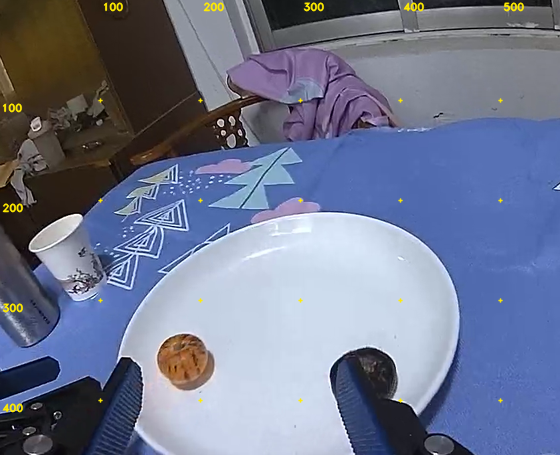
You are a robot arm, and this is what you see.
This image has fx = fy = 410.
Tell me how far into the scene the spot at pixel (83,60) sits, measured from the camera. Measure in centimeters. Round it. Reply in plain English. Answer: In this image, the depth of the spot at pixel (83,60) is roughly 110 cm.
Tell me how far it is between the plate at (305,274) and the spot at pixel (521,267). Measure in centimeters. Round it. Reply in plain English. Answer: From the plate at (305,274) to the spot at pixel (521,267) it is 19 cm.
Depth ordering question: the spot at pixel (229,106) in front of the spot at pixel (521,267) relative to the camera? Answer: No
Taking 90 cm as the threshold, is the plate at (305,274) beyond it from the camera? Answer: No
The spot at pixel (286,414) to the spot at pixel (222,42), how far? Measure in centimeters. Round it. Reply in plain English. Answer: The segment joining the spot at pixel (286,414) and the spot at pixel (222,42) has a length of 139 cm.
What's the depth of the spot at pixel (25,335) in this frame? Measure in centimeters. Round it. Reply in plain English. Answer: Seen from the camera, the spot at pixel (25,335) lies at a depth of 38 cm.
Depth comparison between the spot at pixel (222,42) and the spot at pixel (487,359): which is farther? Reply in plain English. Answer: When the spot at pixel (222,42) and the spot at pixel (487,359) are compared by camera distance, the farther is the spot at pixel (222,42).
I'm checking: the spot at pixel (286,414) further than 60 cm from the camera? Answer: No
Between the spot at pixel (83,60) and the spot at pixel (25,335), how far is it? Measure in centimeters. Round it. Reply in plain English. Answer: The estimated distance from the spot at pixel (83,60) to the spot at pixel (25,335) is 102 cm.
